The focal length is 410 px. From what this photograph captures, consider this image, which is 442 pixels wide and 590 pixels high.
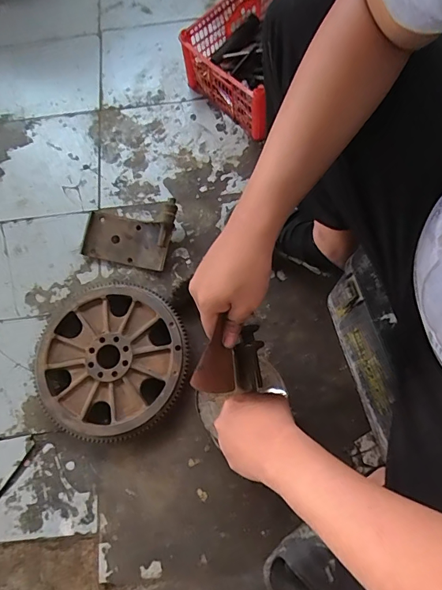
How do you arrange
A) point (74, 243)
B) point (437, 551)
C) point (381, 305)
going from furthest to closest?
point (74, 243), point (381, 305), point (437, 551)

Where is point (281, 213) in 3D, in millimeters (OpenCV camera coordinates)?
(61, -81, 406)

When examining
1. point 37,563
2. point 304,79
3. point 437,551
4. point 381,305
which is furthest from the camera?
point 37,563

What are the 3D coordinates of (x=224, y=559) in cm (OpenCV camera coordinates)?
(0.7, 47.4, 73.1)

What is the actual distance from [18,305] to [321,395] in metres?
0.676

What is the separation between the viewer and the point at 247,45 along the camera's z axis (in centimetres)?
90.3

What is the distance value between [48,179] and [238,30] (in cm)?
54.2

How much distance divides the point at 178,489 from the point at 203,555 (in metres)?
0.118

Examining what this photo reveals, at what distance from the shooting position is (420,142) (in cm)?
43.8

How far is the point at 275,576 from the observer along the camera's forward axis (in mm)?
692

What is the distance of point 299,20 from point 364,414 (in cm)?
66.1

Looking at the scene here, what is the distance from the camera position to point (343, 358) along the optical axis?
825 millimetres

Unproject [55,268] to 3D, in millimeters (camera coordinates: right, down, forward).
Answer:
(-374, -59, 923)

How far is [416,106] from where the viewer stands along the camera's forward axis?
416mm

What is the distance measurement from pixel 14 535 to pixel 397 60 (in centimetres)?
94.9

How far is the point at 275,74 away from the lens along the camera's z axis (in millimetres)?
480

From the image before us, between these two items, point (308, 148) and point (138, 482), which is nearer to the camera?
point (308, 148)

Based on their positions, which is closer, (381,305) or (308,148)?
(308,148)

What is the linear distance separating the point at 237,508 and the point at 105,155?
82.8cm

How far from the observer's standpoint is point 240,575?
2.355 feet

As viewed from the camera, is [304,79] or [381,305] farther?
[381,305]

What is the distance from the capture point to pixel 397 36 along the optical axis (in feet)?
1.215

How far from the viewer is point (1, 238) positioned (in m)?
0.947
